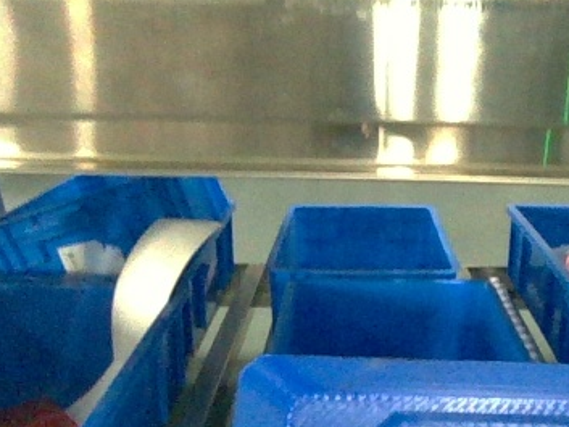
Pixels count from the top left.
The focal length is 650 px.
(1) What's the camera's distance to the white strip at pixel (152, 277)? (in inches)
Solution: 38.8in
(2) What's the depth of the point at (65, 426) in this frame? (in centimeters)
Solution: 89.4cm
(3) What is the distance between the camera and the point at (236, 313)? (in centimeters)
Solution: 125.5cm
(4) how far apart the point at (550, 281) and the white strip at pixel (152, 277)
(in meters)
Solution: 0.656m
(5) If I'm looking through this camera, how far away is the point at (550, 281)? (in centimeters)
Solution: 107.4cm
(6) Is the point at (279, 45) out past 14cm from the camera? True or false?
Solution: True
